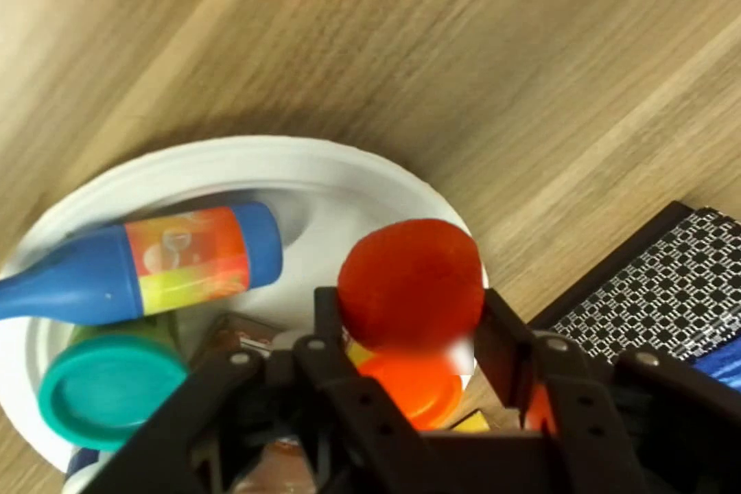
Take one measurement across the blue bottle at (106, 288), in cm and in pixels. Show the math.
Physical span ≈ 3.2 cm
Endpoints: (96, 230), (113, 323)
Apparent span = √((113 - 96)² + (323 - 230)²) = 95 px
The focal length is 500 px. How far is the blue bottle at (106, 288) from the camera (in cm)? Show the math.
Distance from the camera = focal length × physical span / apparent span = 500 × 3.2 / 95 = 16.8 cm
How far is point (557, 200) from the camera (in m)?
0.233
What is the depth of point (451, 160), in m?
0.211
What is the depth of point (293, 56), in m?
0.177
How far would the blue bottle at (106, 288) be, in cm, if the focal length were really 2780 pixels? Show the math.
Distance from the camera = focal length × physical span / apparent span = 2780 × 3.2 / 95 = 93.6 cm
